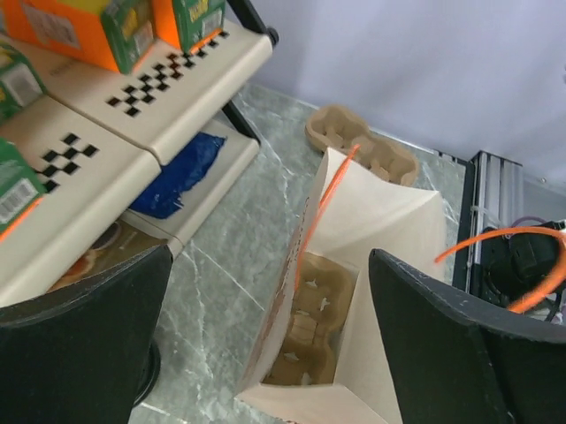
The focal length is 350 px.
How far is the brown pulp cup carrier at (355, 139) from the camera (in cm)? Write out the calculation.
Physical size ≈ 21.5 cm
Opposite edges: (309, 117), (418, 171)
Size in pixels = sqrt((418 - 309)^2 + (171 - 117)^2) = 122 px
Distance from the camera = focal length * physical size / size in pixels = 350 * 21.5 / 122 = 61.7 cm
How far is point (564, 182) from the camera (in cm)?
71.8
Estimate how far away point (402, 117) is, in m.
0.728
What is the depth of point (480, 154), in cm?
72.9
